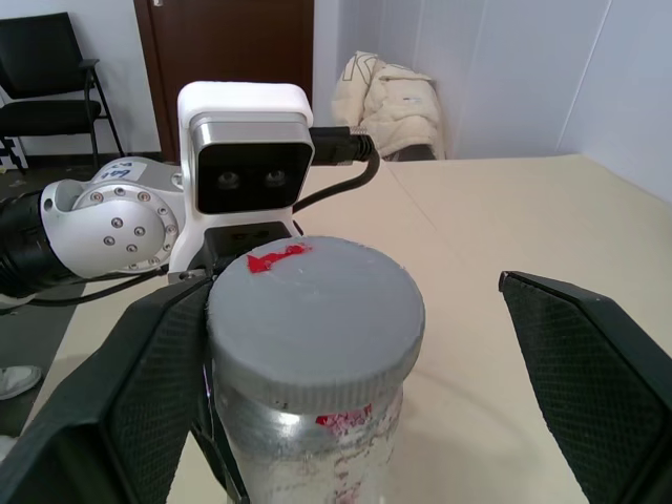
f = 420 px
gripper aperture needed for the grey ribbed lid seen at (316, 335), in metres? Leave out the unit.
0.044
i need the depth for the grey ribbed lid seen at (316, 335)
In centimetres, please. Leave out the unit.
8.3
